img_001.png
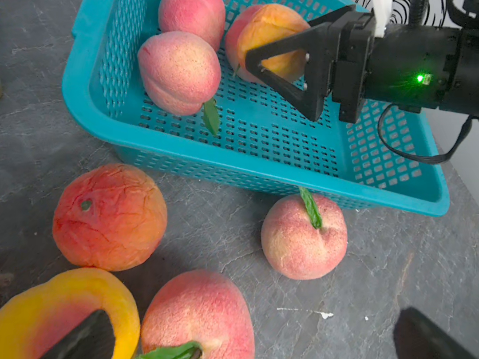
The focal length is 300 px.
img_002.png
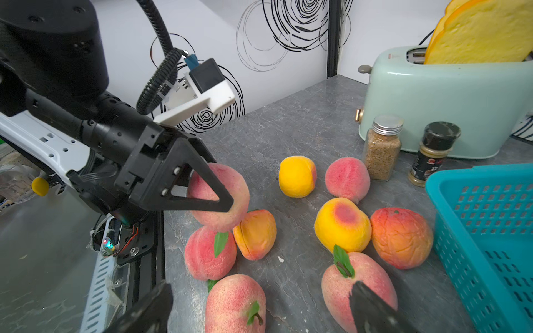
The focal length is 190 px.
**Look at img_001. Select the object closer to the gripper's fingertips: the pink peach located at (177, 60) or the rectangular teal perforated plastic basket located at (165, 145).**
The rectangular teal perforated plastic basket

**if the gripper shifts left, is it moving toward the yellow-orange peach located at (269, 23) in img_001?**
Nope

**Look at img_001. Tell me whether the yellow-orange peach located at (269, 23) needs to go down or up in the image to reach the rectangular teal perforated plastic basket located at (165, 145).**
Down

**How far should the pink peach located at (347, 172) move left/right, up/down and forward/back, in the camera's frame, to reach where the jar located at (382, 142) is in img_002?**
Right: 0.062 m, up: 0.047 m, forward: 0.006 m

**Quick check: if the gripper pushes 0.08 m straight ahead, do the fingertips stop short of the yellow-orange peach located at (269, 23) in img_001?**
Yep

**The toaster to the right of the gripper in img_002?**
Yep

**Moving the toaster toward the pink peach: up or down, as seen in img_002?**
Down

